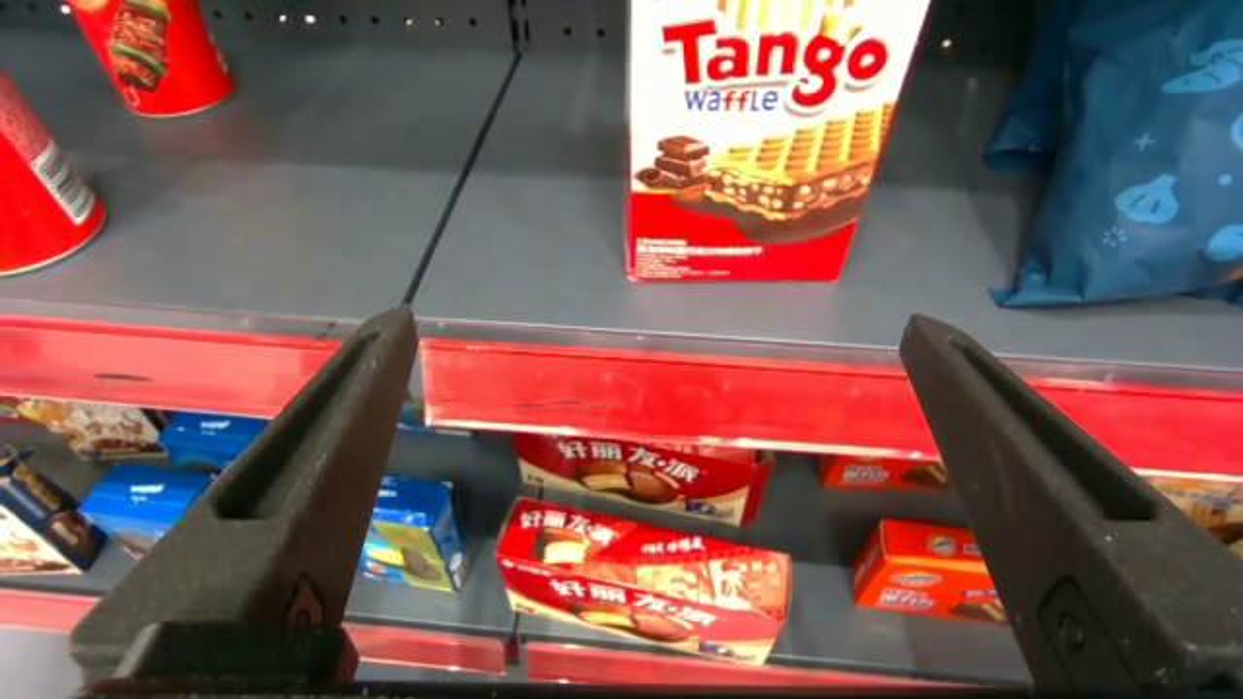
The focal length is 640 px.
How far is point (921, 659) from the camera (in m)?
0.568
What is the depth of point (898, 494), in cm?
67.4
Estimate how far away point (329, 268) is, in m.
0.316
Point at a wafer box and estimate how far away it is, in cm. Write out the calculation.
Location: (768, 136)
Opposite edges: (630, 141), (884, 141)
Span in the image = 884 - 630 = 254 px
Actual span: about 10.0 cm
Distance from the camera = focal length * actual span / span in the image = 640 * 10.0 / 254 = 25.2 cm
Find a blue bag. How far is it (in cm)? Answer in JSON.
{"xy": [1135, 146], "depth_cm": 25.2}
